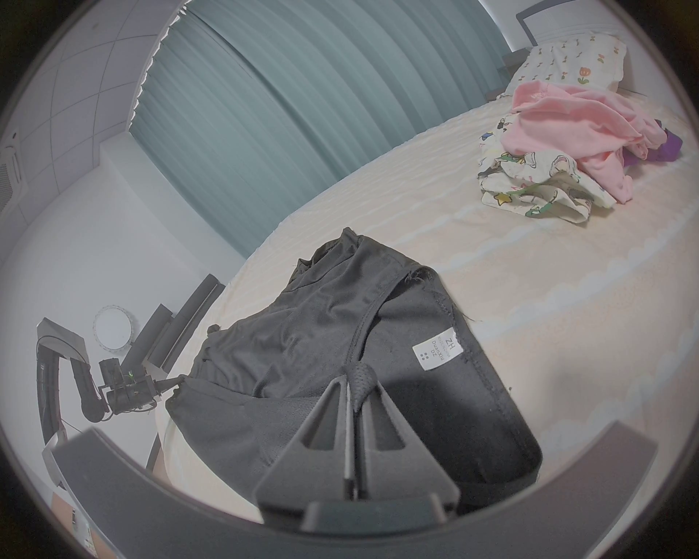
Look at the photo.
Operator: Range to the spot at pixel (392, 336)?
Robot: 5.9 inches
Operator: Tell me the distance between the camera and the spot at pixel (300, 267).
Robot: 12.6 inches
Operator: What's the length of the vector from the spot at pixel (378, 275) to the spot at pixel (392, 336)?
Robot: 2.9 inches
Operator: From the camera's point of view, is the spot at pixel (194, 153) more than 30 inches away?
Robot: Yes
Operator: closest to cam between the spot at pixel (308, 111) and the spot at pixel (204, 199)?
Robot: The spot at pixel (308, 111)
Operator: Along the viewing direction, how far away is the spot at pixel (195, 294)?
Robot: 63.5 inches
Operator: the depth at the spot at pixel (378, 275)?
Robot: 8.0 inches
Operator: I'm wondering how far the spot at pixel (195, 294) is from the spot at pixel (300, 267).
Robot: 78.7 inches
